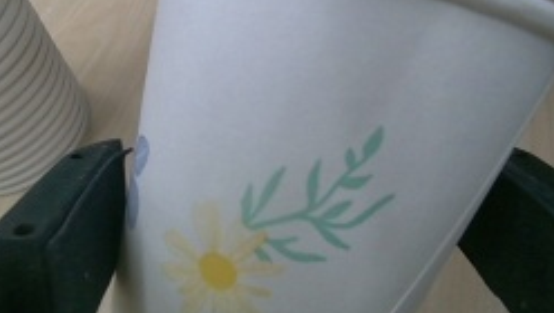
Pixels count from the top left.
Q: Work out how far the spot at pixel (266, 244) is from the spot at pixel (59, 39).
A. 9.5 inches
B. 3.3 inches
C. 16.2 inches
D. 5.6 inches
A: A
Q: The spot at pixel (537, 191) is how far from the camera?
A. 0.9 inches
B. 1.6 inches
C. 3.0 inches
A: C
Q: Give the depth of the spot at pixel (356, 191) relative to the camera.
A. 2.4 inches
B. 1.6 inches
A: A
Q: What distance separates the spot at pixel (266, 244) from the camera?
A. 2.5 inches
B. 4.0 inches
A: A
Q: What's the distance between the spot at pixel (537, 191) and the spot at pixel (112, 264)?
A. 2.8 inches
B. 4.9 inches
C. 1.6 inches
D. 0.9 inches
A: A
